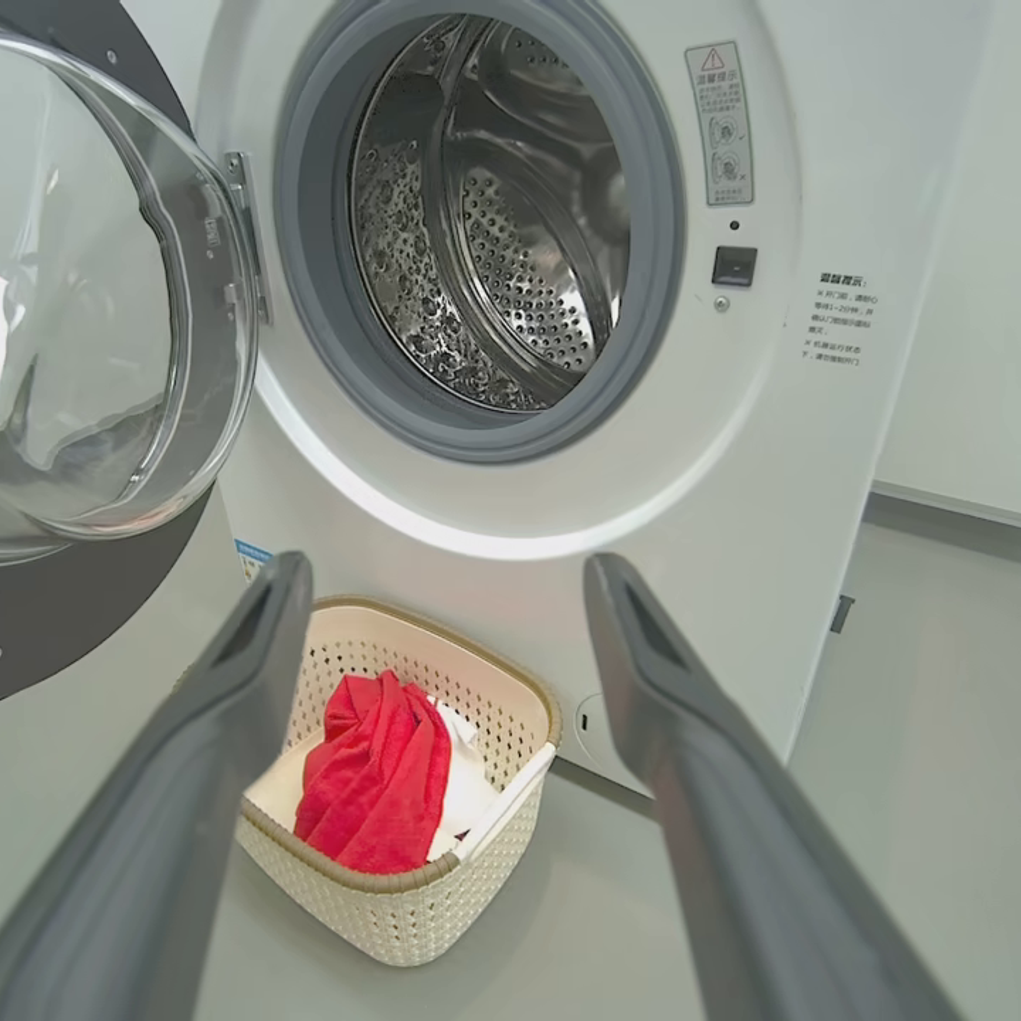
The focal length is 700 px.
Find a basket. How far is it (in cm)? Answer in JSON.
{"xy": [404, 912], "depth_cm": 43.7}
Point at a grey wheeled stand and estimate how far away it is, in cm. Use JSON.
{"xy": [801, 952], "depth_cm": 5.8}
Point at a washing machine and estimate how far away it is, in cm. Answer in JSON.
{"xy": [481, 299], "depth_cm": 48.7}
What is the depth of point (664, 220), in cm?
38.7
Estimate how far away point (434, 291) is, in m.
0.501
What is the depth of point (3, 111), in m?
0.335
